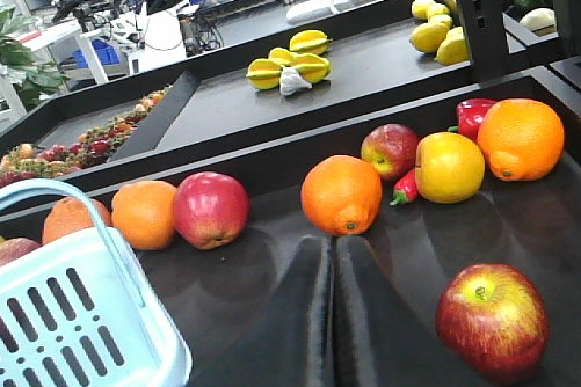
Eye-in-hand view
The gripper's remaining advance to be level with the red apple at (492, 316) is 8.6 inches.
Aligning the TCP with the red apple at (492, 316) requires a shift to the right.
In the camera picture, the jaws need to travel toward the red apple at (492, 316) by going down.
